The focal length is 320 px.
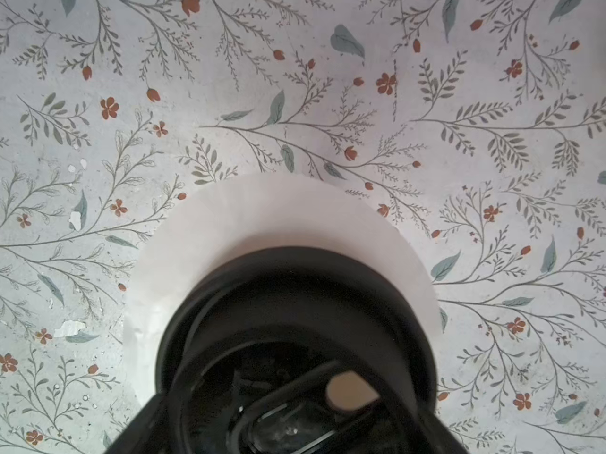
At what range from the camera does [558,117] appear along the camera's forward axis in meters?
0.29

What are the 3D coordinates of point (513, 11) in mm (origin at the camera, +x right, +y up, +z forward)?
(174, 167, 277)

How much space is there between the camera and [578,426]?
1.100 feet

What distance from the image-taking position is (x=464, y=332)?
313 mm

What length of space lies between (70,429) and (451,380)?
1.270 ft

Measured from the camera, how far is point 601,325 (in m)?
0.32

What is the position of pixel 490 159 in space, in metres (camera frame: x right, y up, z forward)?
(0.165, 0.055, 0.293)

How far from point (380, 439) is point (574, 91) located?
337 millimetres

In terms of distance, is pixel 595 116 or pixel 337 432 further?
pixel 595 116

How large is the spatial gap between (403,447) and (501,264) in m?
0.28

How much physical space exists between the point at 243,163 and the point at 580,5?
0.31 metres

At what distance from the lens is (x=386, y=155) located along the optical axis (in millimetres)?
287

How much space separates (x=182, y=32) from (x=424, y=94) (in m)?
0.21

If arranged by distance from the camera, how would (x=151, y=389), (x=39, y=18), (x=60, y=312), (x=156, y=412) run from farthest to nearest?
(x=60, y=312), (x=39, y=18), (x=151, y=389), (x=156, y=412)

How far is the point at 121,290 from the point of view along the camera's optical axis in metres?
0.29

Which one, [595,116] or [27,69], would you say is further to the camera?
[595,116]

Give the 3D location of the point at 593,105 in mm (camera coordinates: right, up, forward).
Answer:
(251, 98, 292)

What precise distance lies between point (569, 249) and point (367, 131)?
8.51 inches

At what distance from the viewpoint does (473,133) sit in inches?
11.37

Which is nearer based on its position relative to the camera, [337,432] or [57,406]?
[337,432]

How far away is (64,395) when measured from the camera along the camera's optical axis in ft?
0.98

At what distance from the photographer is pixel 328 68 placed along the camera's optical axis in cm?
27.4

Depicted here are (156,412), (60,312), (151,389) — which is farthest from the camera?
(60,312)
